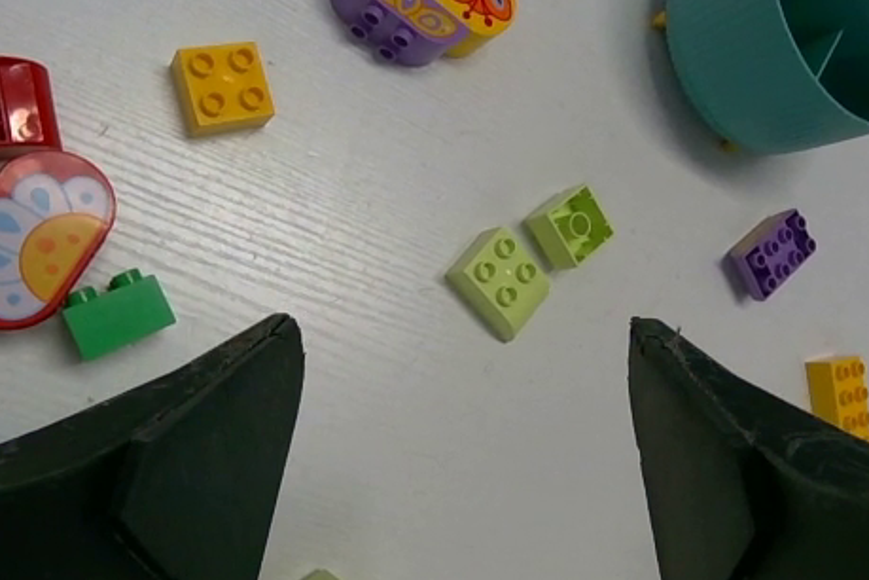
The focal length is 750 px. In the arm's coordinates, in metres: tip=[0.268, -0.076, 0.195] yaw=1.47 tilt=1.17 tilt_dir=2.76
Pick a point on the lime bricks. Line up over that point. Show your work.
Lime bricks: at (500, 281)
Where the gripper would land: (230, 365)
Gap right in the image ≈ 0.115 m
Gap up in the image ≈ 0.041 m
Image right, in the arm's axes = (cos(yaw), sin(yaw)) = (cos(1.47), sin(1.47)) = (0.101, 0.995)
Image up, in the arm's axes = (-sin(yaw), cos(yaw)) = (-0.995, 0.101)
Move = gap right × image right + gap up × image up = 0.115 × (0.101, 0.995) + 0.041 × (-0.995, 0.101) = (-0.029, 0.119) m
Goal = tip + move = (0.268, -0.076) + (-0.029, 0.119) = (0.239, 0.043) m
Distance to move = √((-0.029)² + 0.119²) = 0.122 m
Lined up already (within 0.02 m)? 0.122 ≥ 0.02, so no
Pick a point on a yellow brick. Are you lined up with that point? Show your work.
Yellow brick: at (224, 84)
Where the gripper would land: (230, 365)
Gap right in the image ≈ -0.016 m
Gap up in the image ≈ 0.110 m
Image right, in the arm's axes = (cos(yaw), sin(yaw)) = (cos(1.47), sin(1.47)) = (0.101, 0.995)
Image up, in the arm's axes = (-sin(yaw), cos(yaw)) = (-0.995, 0.101)
Move = gap right × image right + gap up × image up = -0.016 × (0.101, 0.995) + 0.110 × (-0.995, 0.101) = (-0.111, -0.005) m
Goal = tip + move = (0.268, -0.076) + (-0.111, -0.005) = (0.157, -0.081) m
Distance to move = √((-0.111)² + (-0.005)²) = 0.111 m
Lined up (within 0.02 m)? 0.111 ≥ 0.02, so no
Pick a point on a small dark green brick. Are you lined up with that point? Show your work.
Small dark green brick: at (116, 313)
Where the gripper would land: (230, 365)
Gap right in the image ≈ -0.047 m
Gap up in the image ≈ 0.015 m
Image right, in the arm's axes = (cos(yaw), sin(yaw)) = (cos(1.47), sin(1.47)) = (0.101, 0.995)
Image up, in the arm's axes = (-sin(yaw), cos(yaw)) = (-0.995, 0.101)
Move = gap right × image right + gap up × image up = -0.047 × (0.101, 0.995) + 0.015 × (-0.995, 0.101) = (-0.020, -0.045) m
Goal = tip + move = (0.268, -0.076) + (-0.020, -0.045) = (0.248, -0.121) m
Distance to move = √((-0.020)² + (-0.045)²) = 0.049 m
Lined up (within 0.02 m)? 0.049 ≥ 0.02, so no
